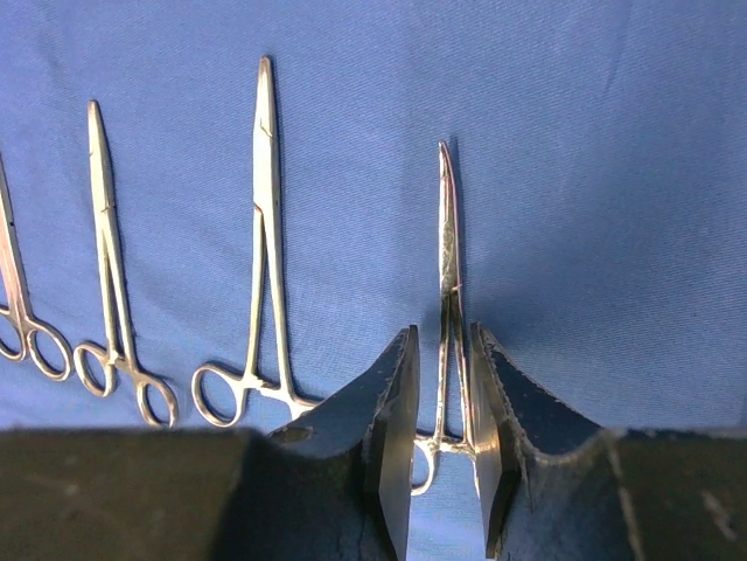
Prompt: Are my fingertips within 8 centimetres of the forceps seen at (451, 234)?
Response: Yep.

